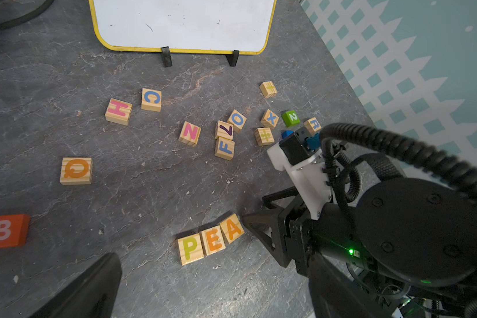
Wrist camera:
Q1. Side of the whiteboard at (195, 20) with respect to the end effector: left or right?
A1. left

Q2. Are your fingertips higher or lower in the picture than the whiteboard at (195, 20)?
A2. lower

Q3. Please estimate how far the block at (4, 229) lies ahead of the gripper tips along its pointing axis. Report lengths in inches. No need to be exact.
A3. 3 inches

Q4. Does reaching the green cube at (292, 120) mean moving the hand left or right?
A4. right

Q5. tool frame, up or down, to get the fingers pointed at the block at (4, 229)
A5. down

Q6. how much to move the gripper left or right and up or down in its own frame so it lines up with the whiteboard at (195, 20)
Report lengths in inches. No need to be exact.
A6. left by 1 inch and up by 5 inches

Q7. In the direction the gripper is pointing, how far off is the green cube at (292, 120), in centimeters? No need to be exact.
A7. 34 centimeters

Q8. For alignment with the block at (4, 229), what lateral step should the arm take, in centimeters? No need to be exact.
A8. left by 21 centimeters

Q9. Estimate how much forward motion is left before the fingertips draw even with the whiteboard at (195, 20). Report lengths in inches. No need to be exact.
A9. 14 inches

